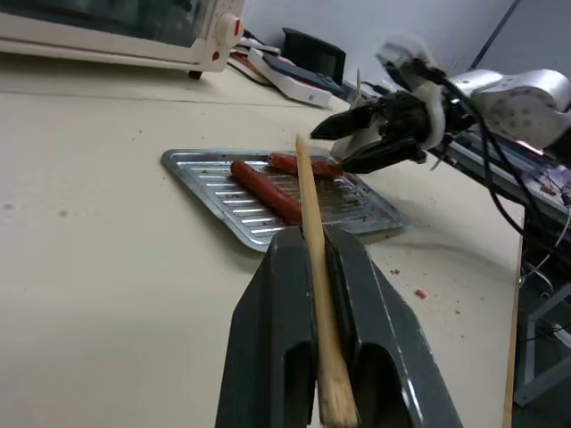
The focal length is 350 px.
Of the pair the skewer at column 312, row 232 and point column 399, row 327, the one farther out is the skewer at column 312, row 232.
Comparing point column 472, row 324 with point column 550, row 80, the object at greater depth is point column 550, row 80.
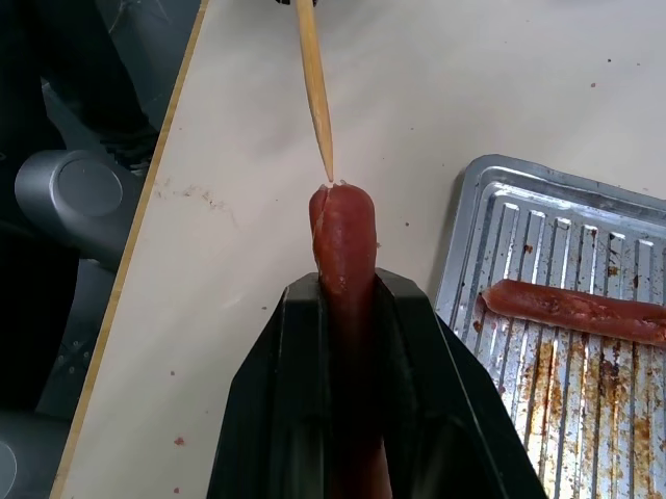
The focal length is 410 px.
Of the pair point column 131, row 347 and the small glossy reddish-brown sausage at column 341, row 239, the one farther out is point column 131, row 347.
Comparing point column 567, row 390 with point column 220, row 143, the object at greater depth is point column 220, row 143.
